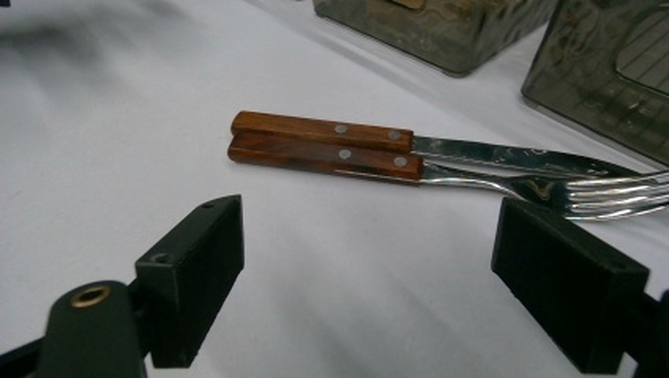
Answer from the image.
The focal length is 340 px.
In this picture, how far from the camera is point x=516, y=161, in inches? 6.3 inches
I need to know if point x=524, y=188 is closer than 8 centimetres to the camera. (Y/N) N
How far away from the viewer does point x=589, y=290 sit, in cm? 6.5 centimetres
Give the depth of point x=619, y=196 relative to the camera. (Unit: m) 0.144 metres
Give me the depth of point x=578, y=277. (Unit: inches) 2.6 inches
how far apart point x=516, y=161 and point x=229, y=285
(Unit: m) 0.141 metres
